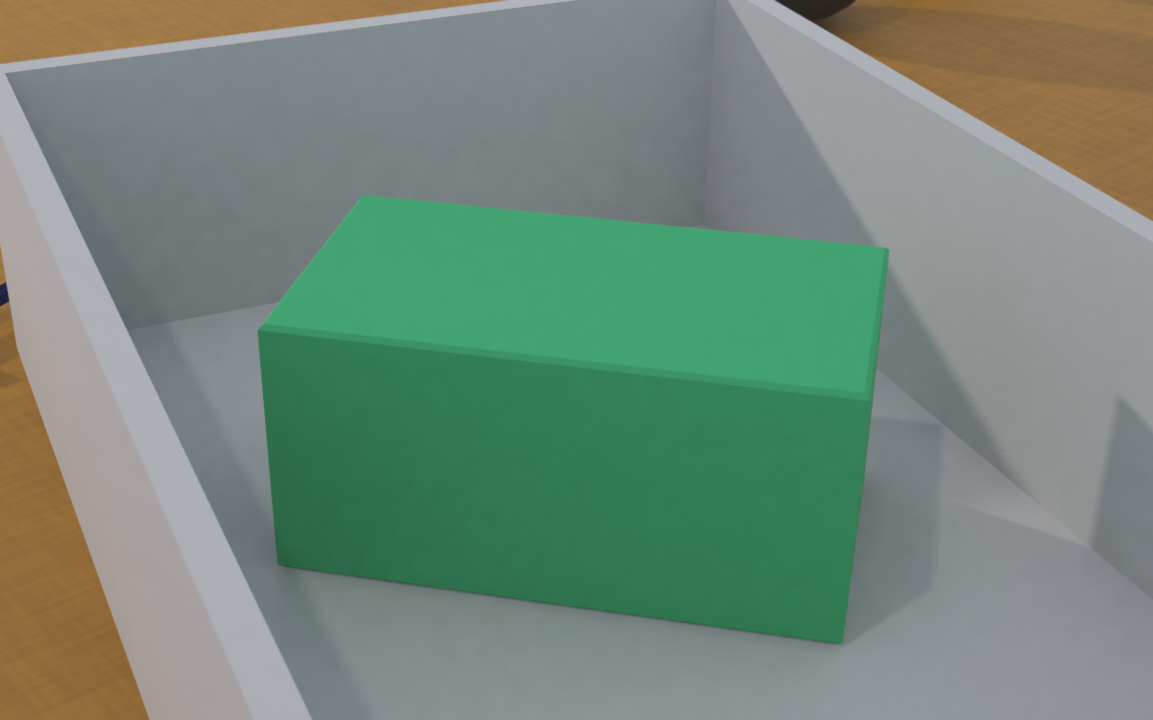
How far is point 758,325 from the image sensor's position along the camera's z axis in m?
0.34

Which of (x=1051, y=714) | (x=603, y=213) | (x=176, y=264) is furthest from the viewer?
(x=603, y=213)

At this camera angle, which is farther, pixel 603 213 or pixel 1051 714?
pixel 603 213

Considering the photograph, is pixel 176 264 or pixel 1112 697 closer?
pixel 1112 697

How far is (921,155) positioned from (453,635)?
0.510ft

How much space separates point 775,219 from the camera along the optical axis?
0.47 m

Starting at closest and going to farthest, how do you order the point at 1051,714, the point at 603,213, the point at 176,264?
the point at 1051,714
the point at 176,264
the point at 603,213

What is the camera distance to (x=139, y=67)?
16.72 inches

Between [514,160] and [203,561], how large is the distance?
25.0cm

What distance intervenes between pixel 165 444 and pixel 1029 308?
0.19 metres

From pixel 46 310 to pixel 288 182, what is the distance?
0.347ft

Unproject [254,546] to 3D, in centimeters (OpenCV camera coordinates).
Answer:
(-6.8, 3.9, 37.2)

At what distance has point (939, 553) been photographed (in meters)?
0.37

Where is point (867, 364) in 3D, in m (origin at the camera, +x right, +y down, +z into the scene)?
(0.054, 0.001, 0.328)

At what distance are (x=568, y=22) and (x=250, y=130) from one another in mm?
88

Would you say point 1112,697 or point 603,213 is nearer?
point 1112,697

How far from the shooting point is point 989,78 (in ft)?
2.08

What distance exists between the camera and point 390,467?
0.35 m

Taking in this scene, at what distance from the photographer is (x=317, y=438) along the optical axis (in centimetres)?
34.8

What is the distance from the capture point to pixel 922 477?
399 millimetres

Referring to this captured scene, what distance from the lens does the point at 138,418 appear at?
0.28m

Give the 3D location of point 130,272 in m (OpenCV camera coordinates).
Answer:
(-0.112, -0.022, 0.448)

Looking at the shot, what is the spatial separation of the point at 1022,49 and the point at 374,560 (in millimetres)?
397
